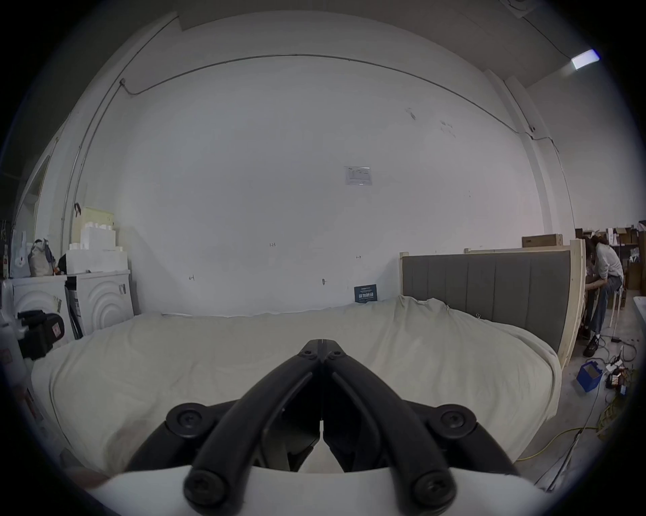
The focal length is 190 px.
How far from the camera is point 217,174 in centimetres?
123.1

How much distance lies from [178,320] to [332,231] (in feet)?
3.997

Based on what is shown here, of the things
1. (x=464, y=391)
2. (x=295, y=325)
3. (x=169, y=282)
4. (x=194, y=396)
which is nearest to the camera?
(x=464, y=391)

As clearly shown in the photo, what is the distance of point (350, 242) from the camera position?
1384 millimetres

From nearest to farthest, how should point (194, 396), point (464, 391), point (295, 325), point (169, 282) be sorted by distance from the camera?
point (464, 391), point (194, 396), point (295, 325), point (169, 282)

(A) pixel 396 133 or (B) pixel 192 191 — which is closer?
(B) pixel 192 191

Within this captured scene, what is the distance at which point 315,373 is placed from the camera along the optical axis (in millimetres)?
77

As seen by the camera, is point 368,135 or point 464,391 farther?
point 368,135

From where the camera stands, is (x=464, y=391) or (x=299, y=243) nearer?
(x=464, y=391)

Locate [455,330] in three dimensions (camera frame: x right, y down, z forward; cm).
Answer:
(50.9, 28.0, 58.9)

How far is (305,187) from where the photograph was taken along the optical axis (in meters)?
1.338

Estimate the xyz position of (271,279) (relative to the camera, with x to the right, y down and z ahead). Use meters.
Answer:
(-0.362, 0.149, 1.287)

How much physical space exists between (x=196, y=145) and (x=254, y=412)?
72.87 inches

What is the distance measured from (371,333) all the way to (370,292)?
69.1 cm

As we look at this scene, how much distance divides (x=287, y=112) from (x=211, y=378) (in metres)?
1.841

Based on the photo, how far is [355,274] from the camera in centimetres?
138.4

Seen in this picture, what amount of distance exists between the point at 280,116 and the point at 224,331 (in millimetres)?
1656

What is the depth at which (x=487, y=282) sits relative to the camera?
586 mm

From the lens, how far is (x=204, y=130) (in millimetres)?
1200

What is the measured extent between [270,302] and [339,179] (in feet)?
3.423

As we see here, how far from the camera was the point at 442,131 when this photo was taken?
1.586 meters

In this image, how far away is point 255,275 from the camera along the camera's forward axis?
1272mm

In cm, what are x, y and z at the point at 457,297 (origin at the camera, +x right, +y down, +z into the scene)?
(64.7, 18.9, 76.0)
